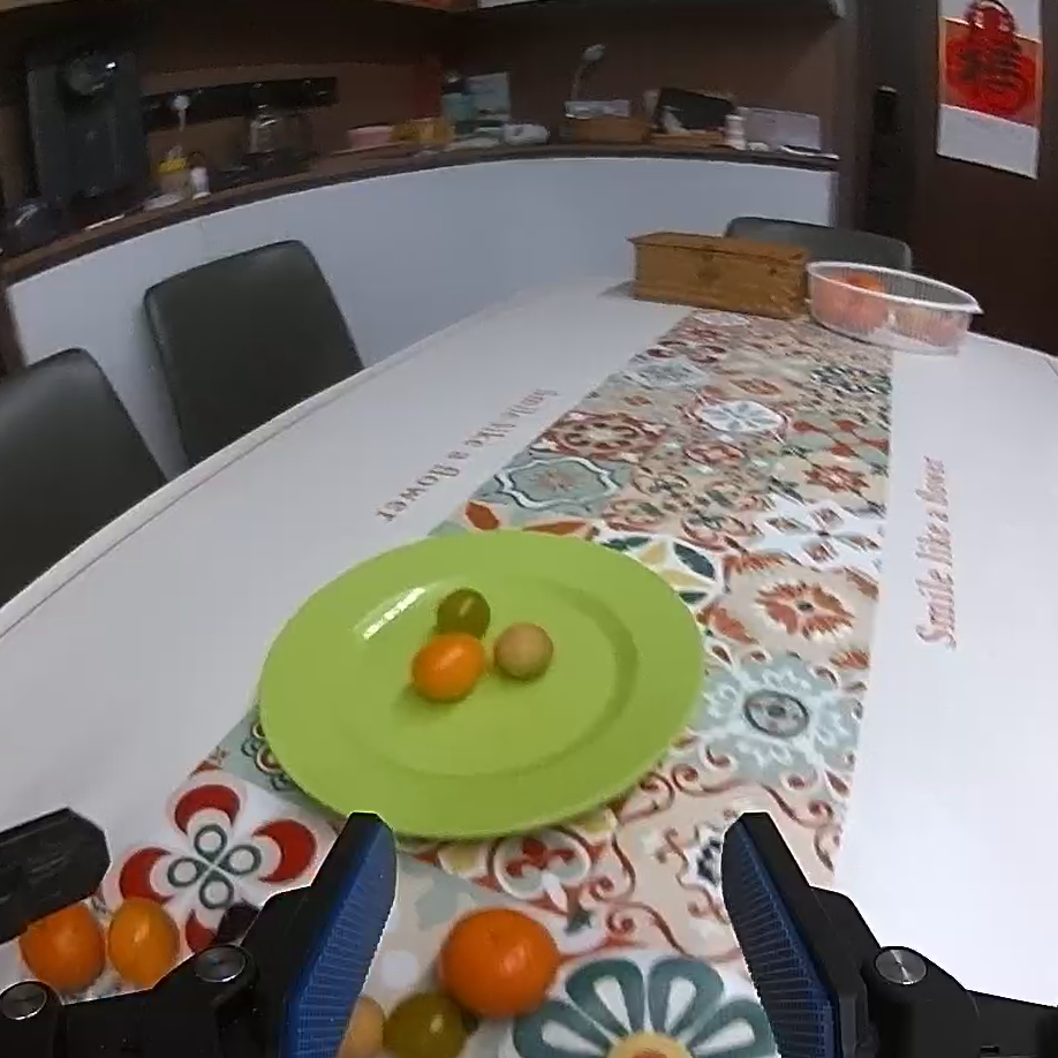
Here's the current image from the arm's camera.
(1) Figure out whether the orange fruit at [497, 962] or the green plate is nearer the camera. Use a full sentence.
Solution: Of the green plate and the orange fruit at [497, 962], nearest the camera position is the orange fruit.
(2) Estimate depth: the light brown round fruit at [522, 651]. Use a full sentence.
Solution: The camera is separated from the light brown round fruit at [522, 651] by 13 inches.
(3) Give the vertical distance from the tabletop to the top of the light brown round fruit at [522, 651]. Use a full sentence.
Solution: The top of the light brown round fruit at [522, 651] is 1 inch above the tabletop.
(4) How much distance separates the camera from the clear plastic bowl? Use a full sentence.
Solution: The clear plastic bowl is at a depth of 32 inches.
